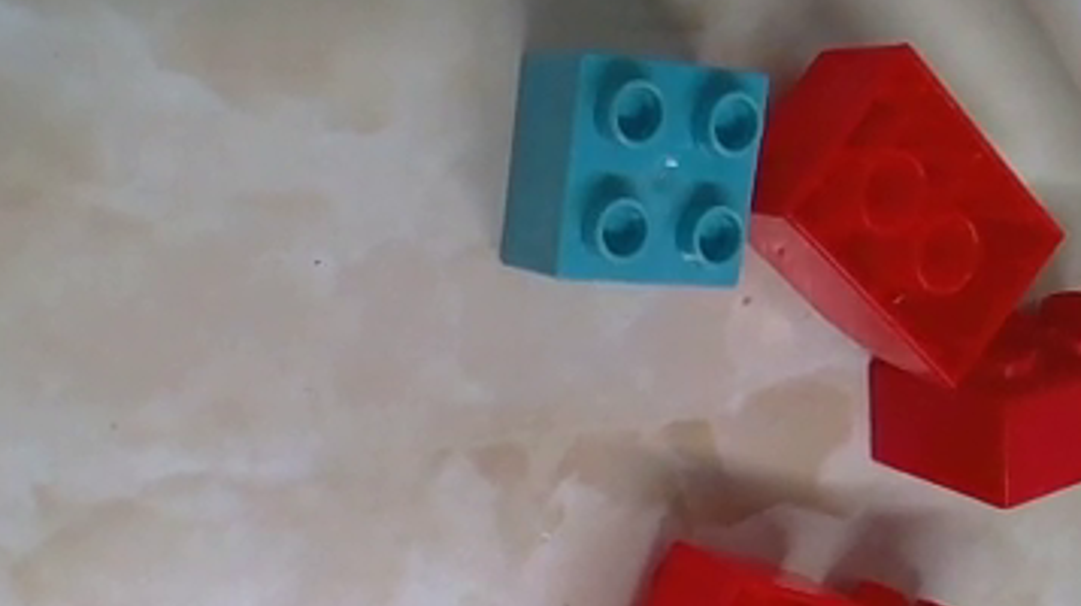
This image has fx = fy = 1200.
Question: If the robot exchanged the positions of the blue brick at 631,180 and the red lego at 900,225, would the red lego at 900,225 appear on the left or right of the blue brick at 631,180? Format: JSON
Answer: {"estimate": "left"}

Question: A curtain drawn sideways across the camera's view hides the blue brick at 631,180 sooner than the red lego at 900,225. Was it drawn from the left or right? Format: JSON
Answer: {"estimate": "left"}

